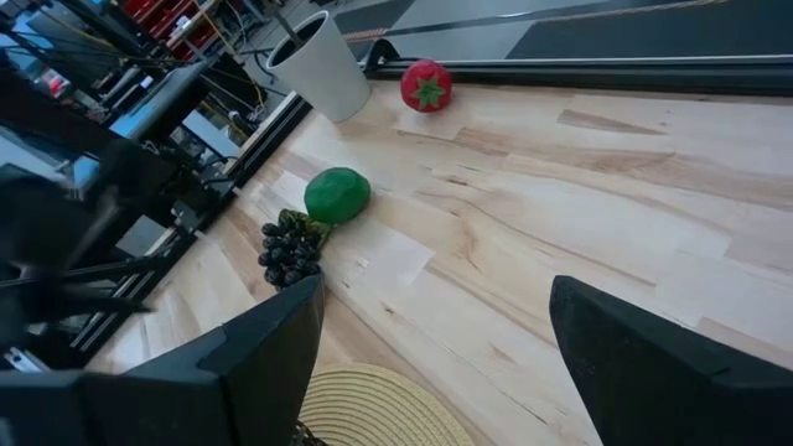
| width of the red strawberry-like fruit | 6.5 centimeters |
